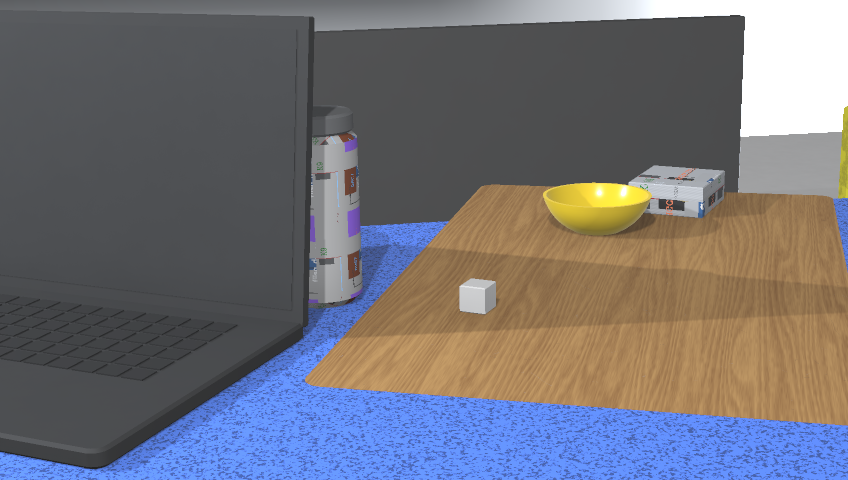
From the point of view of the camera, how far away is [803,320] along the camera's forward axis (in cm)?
92.4

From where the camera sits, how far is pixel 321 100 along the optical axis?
1498mm

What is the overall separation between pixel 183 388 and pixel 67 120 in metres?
0.275

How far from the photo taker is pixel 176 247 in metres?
0.942

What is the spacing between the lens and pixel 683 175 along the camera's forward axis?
124.9 cm

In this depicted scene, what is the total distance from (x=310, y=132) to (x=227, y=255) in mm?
109

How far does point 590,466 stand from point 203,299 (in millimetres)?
349

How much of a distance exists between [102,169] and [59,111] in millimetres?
56

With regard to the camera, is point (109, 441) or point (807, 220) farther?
point (807, 220)

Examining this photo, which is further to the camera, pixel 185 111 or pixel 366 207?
pixel 366 207

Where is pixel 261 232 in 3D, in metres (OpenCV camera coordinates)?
(-0.113, -0.005, 0.911)

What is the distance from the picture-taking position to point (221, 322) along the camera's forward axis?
91.0 cm

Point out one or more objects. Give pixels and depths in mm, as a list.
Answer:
- cube [477,296]: 951 mm

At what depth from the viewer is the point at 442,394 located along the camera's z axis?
80.7 centimetres

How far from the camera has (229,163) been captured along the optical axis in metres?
0.916

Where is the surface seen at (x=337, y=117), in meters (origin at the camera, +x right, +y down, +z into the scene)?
(-0.062, -0.088, 0.942)

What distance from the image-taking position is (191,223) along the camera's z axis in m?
0.934

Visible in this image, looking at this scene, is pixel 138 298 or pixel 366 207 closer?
pixel 138 298
